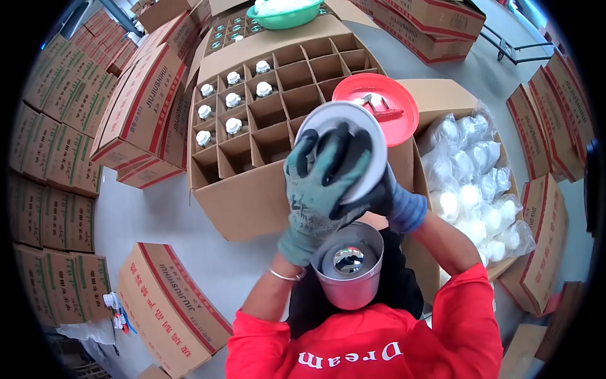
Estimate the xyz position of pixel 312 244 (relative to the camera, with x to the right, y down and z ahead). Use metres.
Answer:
(0.011, 0.074, 0.251)

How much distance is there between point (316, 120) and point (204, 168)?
20.19 inches

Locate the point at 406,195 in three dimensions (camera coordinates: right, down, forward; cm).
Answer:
(13.7, 1.0, 23.4)

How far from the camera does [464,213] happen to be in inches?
20.41

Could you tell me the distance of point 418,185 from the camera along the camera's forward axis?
1.790 feet

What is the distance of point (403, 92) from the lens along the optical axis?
17.29 inches

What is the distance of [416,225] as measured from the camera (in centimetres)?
23.5

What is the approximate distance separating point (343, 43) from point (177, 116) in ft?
3.426

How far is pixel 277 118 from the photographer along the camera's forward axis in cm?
58.6

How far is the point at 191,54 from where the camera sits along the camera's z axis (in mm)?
1081

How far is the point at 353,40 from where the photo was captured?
585 mm

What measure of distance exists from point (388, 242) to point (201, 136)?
0.613 m

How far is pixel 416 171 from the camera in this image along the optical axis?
0.530 m

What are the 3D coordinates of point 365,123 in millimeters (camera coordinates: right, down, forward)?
(69, -72, 199)

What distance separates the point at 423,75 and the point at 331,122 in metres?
1.349

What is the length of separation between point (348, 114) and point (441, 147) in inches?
19.69

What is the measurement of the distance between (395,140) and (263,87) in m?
0.432

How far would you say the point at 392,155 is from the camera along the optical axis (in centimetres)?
49.3
